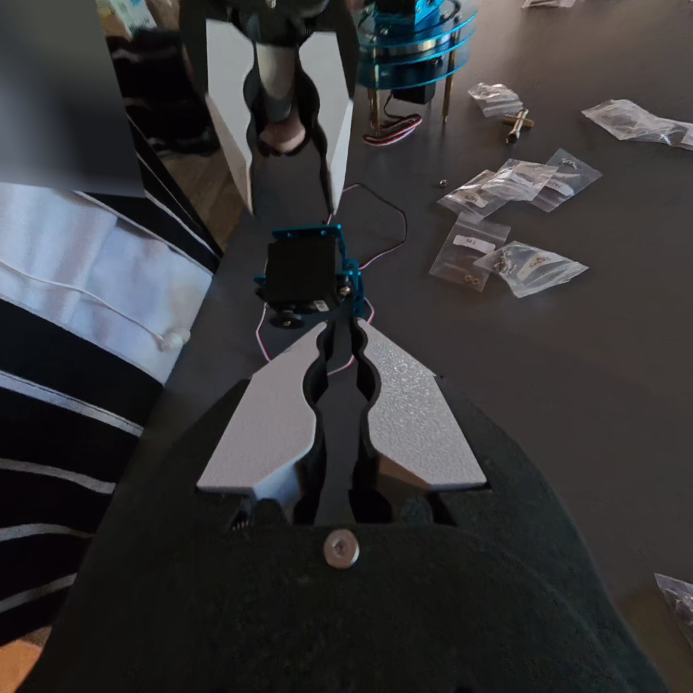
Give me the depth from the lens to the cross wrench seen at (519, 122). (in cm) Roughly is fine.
Approximately 27cm
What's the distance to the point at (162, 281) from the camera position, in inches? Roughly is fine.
Approximately 8in
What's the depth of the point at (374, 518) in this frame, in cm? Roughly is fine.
Approximately 15cm
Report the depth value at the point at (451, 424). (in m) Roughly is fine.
Approximately 0.08m
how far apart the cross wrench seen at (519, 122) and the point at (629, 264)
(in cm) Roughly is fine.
Approximately 17cm
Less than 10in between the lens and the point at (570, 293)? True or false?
True
